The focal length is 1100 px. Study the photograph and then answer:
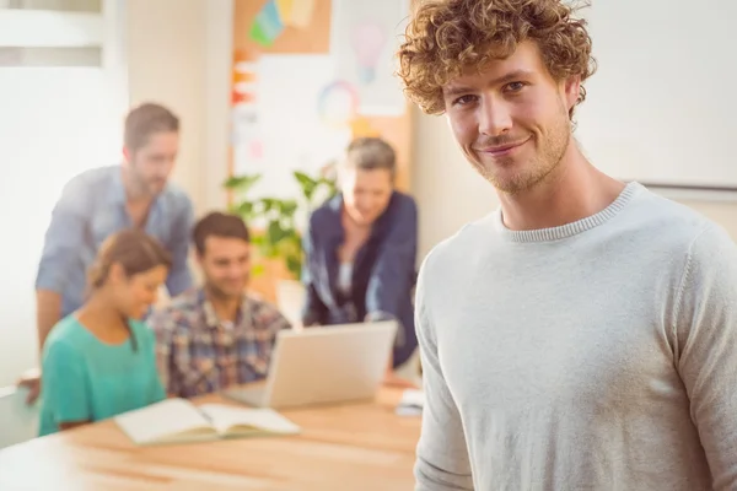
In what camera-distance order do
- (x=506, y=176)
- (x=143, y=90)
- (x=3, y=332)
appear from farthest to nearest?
(x=143, y=90) > (x=3, y=332) > (x=506, y=176)

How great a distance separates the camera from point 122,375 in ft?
10.7

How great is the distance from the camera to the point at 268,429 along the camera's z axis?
2.78 meters

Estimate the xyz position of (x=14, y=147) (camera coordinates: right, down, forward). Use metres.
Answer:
(-1.10, -0.30, 3.39)

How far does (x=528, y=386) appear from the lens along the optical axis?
1436mm

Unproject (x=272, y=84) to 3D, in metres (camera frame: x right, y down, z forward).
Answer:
(-0.38, -0.64, 4.31)

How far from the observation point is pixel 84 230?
3.50m

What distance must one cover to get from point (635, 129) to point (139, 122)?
168 centimetres

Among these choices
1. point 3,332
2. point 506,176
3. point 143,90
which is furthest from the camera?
point 143,90

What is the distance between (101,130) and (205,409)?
1.27m

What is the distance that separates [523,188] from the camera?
1.43m

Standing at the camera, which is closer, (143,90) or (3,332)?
(3,332)

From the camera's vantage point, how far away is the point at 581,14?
11.7 ft

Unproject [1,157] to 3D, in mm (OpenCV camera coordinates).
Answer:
(-1118, -268, 3340)

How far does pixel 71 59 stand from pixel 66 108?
0.16 meters

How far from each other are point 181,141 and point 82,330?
51.1 inches

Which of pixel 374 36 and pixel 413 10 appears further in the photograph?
pixel 374 36

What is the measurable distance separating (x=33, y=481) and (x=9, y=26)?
1.58 meters

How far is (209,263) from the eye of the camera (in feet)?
11.4

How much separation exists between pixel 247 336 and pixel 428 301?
6.16ft

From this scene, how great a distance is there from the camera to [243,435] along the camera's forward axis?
9.09ft

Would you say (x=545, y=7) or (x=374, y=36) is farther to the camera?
(x=374, y=36)

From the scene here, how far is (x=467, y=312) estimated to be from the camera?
1.55m
